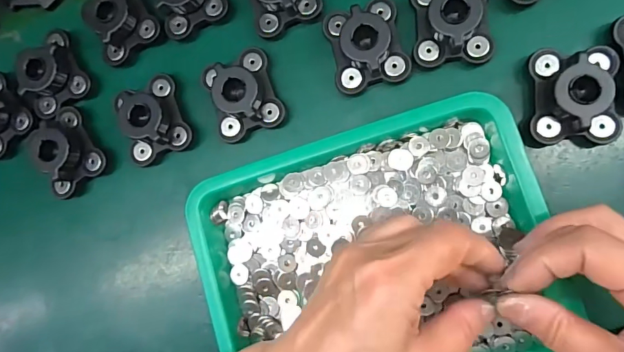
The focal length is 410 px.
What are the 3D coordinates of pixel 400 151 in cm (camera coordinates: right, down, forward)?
(5.8, -1.6, 26.9)

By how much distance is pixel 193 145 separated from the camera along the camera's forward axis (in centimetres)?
30.3

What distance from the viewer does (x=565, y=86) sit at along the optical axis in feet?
0.773

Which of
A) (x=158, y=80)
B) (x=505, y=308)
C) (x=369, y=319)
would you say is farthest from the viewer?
(x=158, y=80)

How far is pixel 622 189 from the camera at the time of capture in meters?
0.255

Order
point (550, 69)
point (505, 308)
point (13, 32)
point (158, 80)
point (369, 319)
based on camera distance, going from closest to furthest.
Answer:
1. point (369, 319)
2. point (505, 308)
3. point (550, 69)
4. point (158, 80)
5. point (13, 32)

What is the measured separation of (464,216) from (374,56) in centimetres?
11.8

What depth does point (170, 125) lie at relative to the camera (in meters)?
0.297

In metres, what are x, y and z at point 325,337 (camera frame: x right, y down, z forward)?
(0.006, 0.071, 0.182)

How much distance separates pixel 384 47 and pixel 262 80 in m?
0.088

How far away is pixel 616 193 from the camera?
255mm

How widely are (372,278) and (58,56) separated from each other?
0.947 feet

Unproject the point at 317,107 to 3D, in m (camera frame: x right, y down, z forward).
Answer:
(0.004, -0.050, 0.294)

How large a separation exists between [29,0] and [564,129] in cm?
41.8

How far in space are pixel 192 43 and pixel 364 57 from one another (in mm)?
136

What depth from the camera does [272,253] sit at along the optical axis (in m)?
0.286

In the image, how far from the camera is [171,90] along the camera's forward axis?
0.302 metres

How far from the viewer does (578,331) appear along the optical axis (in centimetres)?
18.5

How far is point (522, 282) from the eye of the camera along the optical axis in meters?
0.196

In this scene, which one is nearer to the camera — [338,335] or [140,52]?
[338,335]

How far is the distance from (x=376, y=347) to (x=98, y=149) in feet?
0.834

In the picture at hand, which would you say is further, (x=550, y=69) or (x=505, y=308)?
(x=550, y=69)

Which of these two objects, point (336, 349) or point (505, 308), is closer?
point (336, 349)
